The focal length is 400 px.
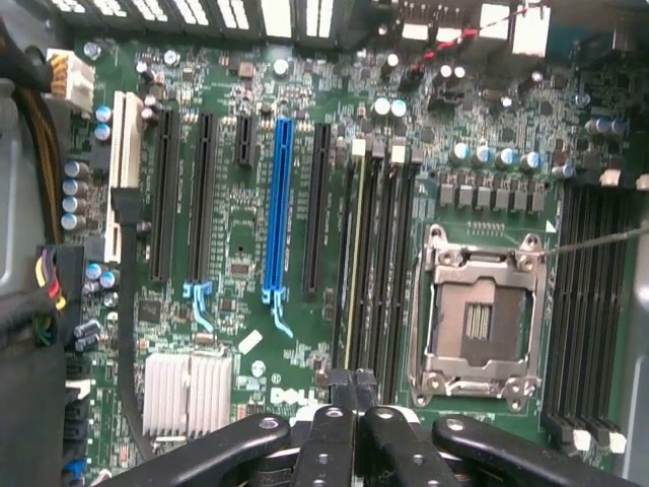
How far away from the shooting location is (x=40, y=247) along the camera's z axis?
191mm

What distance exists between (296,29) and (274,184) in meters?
0.078

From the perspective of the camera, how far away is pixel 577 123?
226 millimetres

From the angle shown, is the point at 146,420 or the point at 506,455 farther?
the point at 146,420

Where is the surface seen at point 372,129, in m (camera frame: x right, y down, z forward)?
(0.027, -0.066, 0.220)

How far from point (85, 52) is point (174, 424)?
0.669 feet

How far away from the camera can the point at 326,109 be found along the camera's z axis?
0.718 ft

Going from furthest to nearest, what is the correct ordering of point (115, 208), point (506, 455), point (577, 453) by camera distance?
point (577, 453)
point (115, 208)
point (506, 455)

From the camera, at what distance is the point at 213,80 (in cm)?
21.5

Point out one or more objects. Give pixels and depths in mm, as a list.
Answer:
- empty CPU socket (481, 310): 226 mm
- silver heatsink (187, 395): 215 mm
- thin green ram stick (346, 265): 219 mm

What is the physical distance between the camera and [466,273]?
22.0cm

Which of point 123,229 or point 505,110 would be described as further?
point 505,110

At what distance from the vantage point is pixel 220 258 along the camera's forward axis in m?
0.219

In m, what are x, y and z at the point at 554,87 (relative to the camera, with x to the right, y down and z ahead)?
(0.131, -0.091, 0.224)

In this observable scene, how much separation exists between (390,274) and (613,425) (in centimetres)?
15.1

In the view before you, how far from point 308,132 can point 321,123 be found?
13 mm

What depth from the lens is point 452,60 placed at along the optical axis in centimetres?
21.9

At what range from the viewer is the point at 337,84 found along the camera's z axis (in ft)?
0.718
